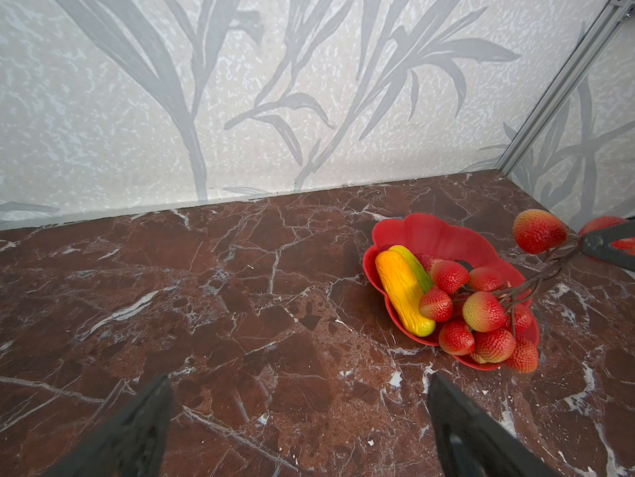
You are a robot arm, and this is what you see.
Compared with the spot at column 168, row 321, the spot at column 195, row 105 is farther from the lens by 2.6 inches.
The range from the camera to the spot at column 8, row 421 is 10.2 inches.
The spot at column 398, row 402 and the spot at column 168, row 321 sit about 12.4 inches from each other.
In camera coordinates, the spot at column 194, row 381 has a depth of 12.3 inches.
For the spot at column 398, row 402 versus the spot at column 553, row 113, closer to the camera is the spot at column 398, row 402.
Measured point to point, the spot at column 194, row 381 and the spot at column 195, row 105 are 15.0 inches apart.
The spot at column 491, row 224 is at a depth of 23.8 inches.
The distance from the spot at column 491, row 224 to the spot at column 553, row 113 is 13.0 inches.
